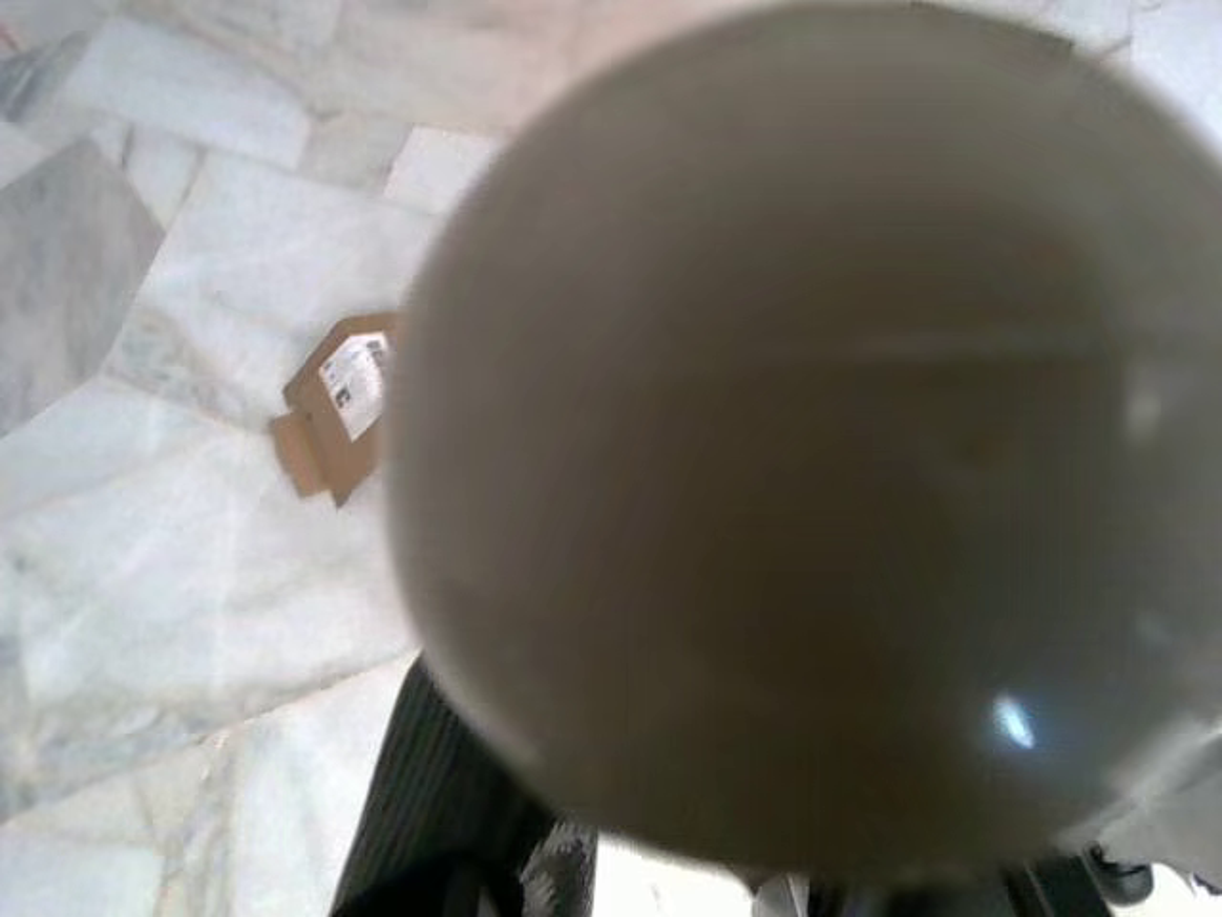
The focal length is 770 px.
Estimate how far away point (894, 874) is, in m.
0.063
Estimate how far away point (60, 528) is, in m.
0.804
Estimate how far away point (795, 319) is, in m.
0.070
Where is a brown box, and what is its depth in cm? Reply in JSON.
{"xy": [325, 438], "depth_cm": 77.4}
